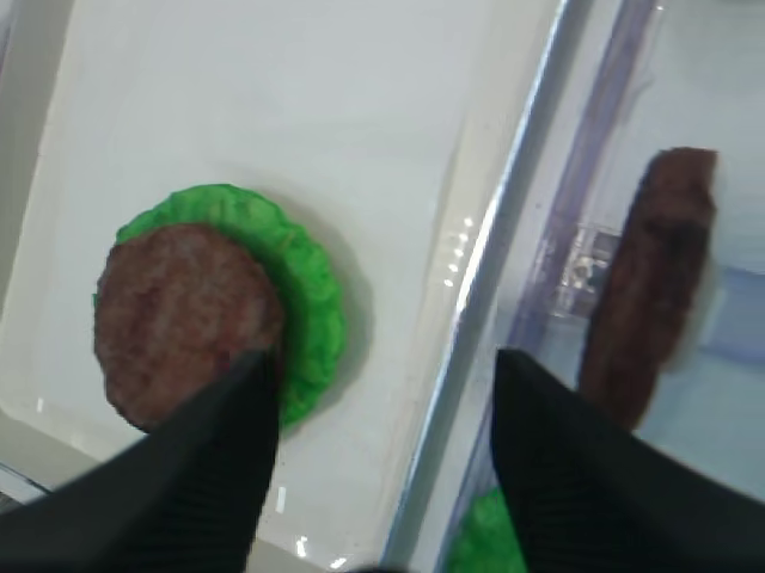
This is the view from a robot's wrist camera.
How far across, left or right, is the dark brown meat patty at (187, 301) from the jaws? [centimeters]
left by 7.6
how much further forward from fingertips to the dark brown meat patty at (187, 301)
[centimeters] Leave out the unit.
10.3
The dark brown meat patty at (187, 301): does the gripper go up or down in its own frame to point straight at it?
down
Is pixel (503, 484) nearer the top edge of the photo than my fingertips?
no
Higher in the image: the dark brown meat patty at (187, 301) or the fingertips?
the dark brown meat patty at (187, 301)
